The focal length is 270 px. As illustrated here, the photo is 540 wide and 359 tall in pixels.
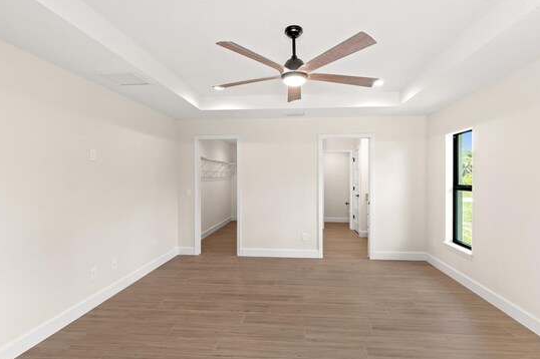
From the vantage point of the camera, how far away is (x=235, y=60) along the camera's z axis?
2800 millimetres

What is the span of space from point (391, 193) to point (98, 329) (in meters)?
4.22

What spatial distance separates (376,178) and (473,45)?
8.48 ft

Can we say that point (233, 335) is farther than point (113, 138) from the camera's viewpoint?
No

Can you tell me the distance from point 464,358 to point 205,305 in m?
2.36

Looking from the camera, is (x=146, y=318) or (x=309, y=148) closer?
(x=146, y=318)

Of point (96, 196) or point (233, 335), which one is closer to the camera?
point (233, 335)

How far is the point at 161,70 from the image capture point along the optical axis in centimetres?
295

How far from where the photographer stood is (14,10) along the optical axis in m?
1.67

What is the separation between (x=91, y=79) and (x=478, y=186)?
14.5 feet

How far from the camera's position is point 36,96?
2333 mm

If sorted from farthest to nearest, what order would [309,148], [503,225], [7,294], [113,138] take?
[309,148] → [113,138] → [503,225] → [7,294]

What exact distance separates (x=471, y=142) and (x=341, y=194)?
4.93 meters

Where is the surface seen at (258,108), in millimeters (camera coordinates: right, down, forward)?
(-166, -1055, 4051)

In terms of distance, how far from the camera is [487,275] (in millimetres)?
2929

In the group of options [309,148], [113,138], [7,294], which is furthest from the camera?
[309,148]

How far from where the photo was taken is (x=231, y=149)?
8527mm

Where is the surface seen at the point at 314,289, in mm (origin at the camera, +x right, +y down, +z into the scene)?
(553, 1349, 3328)

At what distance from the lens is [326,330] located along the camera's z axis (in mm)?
2423

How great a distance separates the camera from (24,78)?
7.30ft

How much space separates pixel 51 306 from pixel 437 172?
4851mm

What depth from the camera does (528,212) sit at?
238cm

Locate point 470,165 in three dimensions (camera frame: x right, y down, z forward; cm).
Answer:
(261, -18, 345)
